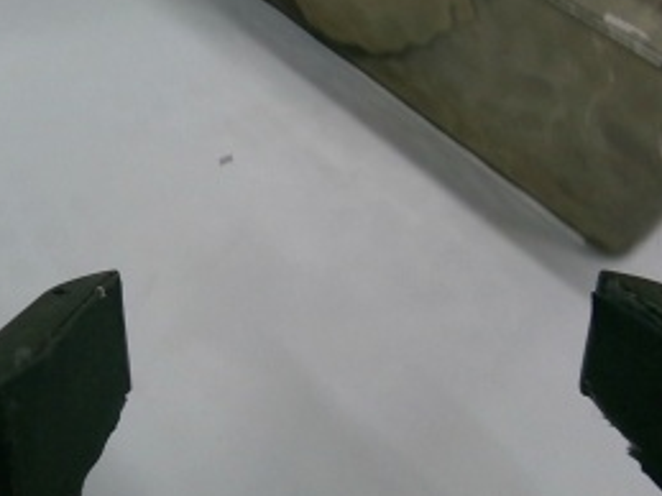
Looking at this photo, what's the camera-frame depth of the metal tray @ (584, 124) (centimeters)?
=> 18.9cm
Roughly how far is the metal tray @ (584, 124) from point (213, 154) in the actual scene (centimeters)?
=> 13.7cm
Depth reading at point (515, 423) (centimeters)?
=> 17.8cm
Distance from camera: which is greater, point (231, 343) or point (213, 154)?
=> point (213, 154)
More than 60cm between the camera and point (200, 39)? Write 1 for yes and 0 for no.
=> 0
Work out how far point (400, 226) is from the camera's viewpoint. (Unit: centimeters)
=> 21.2cm
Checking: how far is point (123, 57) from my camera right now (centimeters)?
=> 25.3cm
